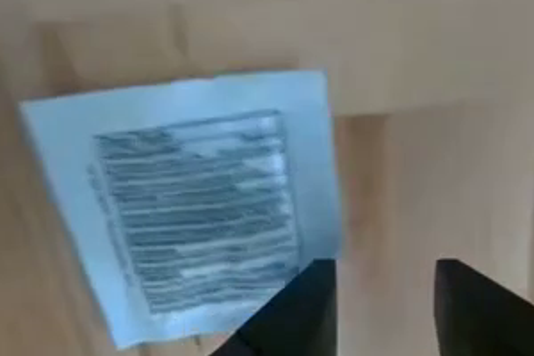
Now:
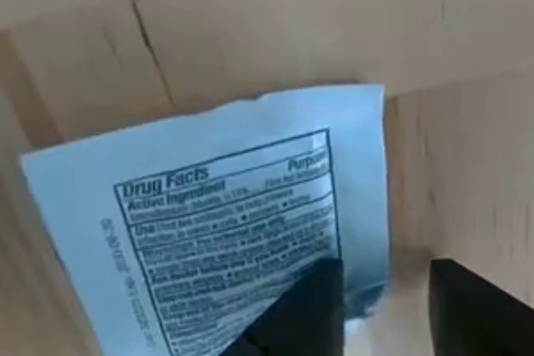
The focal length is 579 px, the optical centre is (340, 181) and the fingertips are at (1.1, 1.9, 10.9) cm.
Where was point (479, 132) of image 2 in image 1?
[445, 149]
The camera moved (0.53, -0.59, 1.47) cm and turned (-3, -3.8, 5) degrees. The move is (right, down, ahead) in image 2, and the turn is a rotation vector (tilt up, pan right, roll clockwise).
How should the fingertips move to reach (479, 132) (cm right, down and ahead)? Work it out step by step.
In image 1: (445, 149)
Lens distortion: small
With the camera's turn undone = (445, 149) rotated by (3, 3.8, -5) degrees = (481, 107)
Shift in y = 107 - 132 = -25 px
Pixels from centre = 107 - 181 = -74 px
Depth = (focal length * move down - pixels from centre * move ahead) / shift = (579 * (-0.59) - (-74) * 1.47) / (-25) = (-341.61 - (-108.78)) / (-25) = -232.83 / (-25) = 9.3 cm
Right of the camera = (x - centre x) * depth / focal length = (479 - 340) * 9.3 / 579 = 2.2 cm
Down from the camera = (y - centre y) * depth / focal length = (132 - 181) * 9.3 / 579 = -0.8 cm
From the fingertips = (right, down, depth) - fingertips = (2.2, -0.8, 9.3) - (1.1, 1.9, 10.9) = (1.1, -2.7, -1.6) cm
Between the fingers? no
